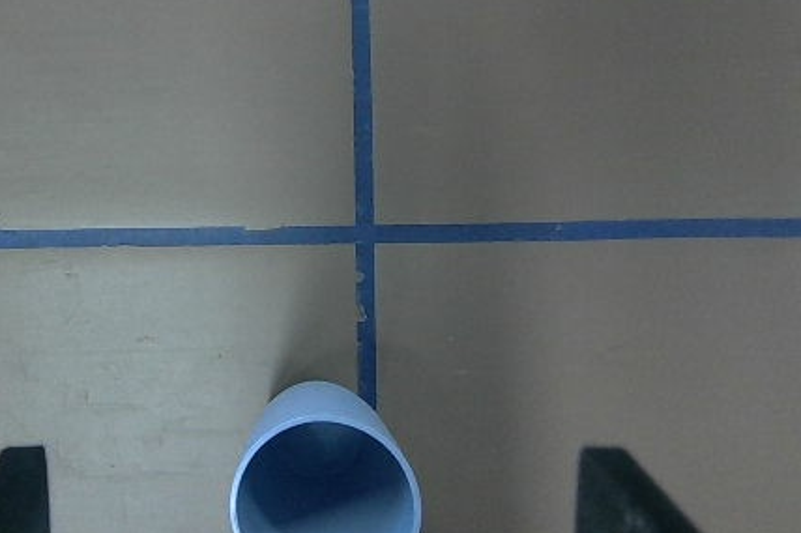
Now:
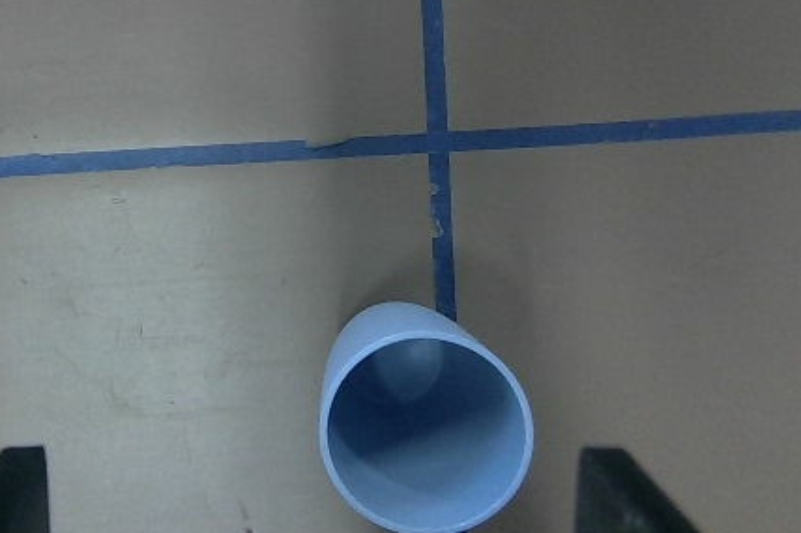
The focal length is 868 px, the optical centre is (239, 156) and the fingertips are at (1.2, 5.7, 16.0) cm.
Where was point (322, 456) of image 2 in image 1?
[232, 524]
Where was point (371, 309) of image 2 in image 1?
[294, 387]
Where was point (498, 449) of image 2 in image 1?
[393, 526]
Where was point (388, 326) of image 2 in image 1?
[302, 405]
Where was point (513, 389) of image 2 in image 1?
[404, 471]
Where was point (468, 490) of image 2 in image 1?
out of view
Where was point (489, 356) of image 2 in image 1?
[384, 438]
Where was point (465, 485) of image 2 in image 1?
out of view
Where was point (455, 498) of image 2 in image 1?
out of view
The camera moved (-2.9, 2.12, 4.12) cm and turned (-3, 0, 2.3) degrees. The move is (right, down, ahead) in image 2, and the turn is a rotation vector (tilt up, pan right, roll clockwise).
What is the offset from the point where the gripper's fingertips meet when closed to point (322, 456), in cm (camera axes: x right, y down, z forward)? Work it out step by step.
Match in image 1: (232, 524)
Lens distortion: small
With the camera's turn undone = (232, 524) rotated by (3, 0, -2.3) degrees = (246, 471)
Disparity in x = 246 - 322 = -76 px
Pixels from centre = 246 - 239 = 7 px
Depth = (focal length × move right - pixels from centre × move ahead) / disparity = (868 × (-2.9) - 7 × 4.12) / (-76) = (-2517.2 - 28.84) / (-76) = -2546.04 / (-76) = 33.5 cm
Right of the camera = (x - centre x) × depth / focal length = (322 - 239) × 33.5 / 868 = 3.2 cm
Down from the camera = (y - centre y) × depth / focal length = (456 - 156) × 33.5 / 868 = 11.6 cm
Offset = (right, down, depth) - fingertips = (3.2, 11.6, 33.5) - (1.2, 5.7, 16.0) = (2.0, 5.9, 17.5) cm
Between the fingers? no
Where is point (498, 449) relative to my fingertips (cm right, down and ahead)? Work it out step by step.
Match in image 1: (393, 526)
Lens distortion: small
With the camera's turn undone = (393, 526) rotated by (3, 0, -2.3) degrees = (403, 467)
Disparity in x = 403 - 498 = -95 px
Pixels from centre = 403 - 239 = 164 px
Depth = (focal length × move right - pixels from centre × move ahead) / disparity = (868 × (-2.9) - 164 × 4.12) / (-95) = (-2517.2 - 675.68) / (-95) = -3192.88 / (-95) = 33.6 cm
Right of the camera = (x - centre x) × depth / focal length = (498 - 239) × 33.6 / 868 = 10.0 cm
Down from the camera = (y - centre y) × depth / focal length = (449 - 156) × 33.6 / 868 = 11.3 cm
Offset = (right, down, depth) - fingertips = (10.0, 11.3, 33.6) - (1.2, 5.7, 16.0) = (8.8, 5.6, 17.6) cm
Between the fingers? no
